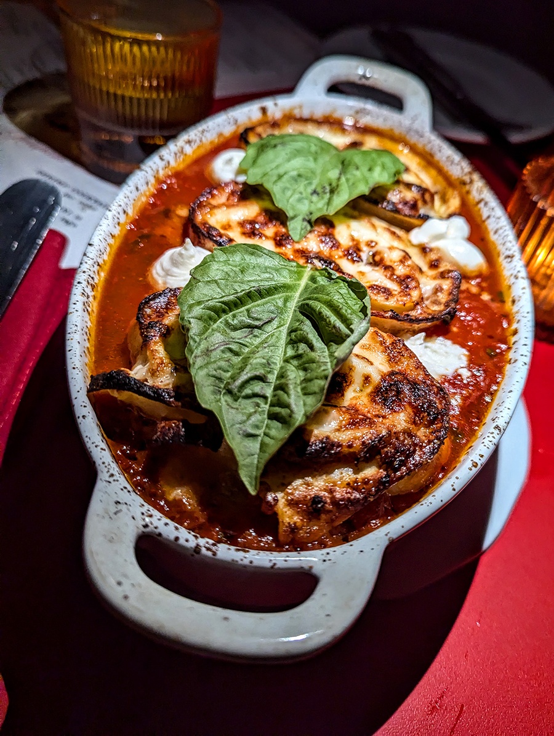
* **camera-to-white ceramic baking dish distance:** 254 mm.
* **sensor-to-oval baking dish handle at (216, 620) distance:** 240 mm.
* **the point at (317, 239) or the point at (248, 359) nearer camera:** The point at (248, 359).
* **z offset the point at (21, 384) from the point at (244, 449):** 75 mm.
